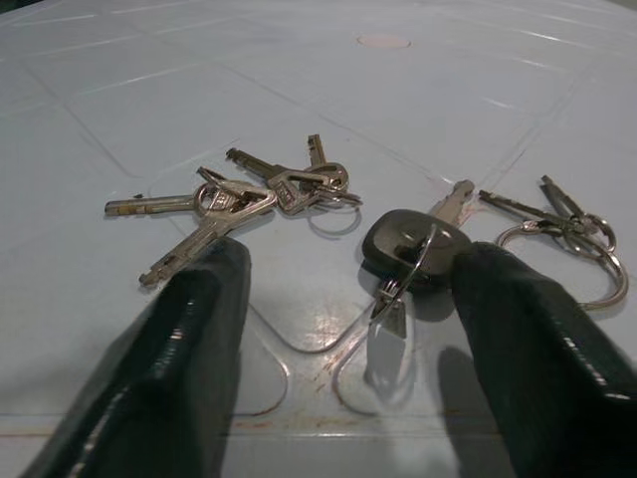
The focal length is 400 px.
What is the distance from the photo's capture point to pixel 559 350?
6.3 cm

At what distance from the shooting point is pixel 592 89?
26.5cm

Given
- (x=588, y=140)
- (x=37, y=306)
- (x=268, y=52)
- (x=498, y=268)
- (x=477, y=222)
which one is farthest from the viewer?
(x=268, y=52)

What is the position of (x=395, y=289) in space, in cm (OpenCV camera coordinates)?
(2.3, 1.6, 12.0)

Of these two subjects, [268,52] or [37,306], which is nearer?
[37,306]

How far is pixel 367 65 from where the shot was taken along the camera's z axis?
0.293m

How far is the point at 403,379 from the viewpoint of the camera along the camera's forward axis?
102 millimetres

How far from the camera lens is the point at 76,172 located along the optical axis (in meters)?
0.168

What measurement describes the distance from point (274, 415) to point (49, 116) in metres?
0.202

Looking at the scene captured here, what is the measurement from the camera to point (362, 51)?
0.321m

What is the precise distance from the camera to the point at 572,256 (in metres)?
0.141

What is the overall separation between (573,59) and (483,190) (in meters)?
0.235

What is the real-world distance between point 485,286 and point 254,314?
0.062 m

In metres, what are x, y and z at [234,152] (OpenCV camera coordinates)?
(-0.037, -0.036, 0.180)

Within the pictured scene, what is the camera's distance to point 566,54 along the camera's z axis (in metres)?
0.326

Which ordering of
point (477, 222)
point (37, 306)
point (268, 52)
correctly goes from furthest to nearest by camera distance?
point (268, 52) > point (477, 222) > point (37, 306)

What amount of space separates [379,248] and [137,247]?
0.079 m

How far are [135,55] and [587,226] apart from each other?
30.5 centimetres

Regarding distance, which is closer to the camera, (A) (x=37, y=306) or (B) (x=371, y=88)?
(A) (x=37, y=306)

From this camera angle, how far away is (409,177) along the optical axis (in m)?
0.172

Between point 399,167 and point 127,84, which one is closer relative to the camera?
point 399,167

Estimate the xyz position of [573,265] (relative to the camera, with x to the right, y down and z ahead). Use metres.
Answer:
(0.087, 0.010, 0.138)

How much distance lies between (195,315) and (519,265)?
66 millimetres
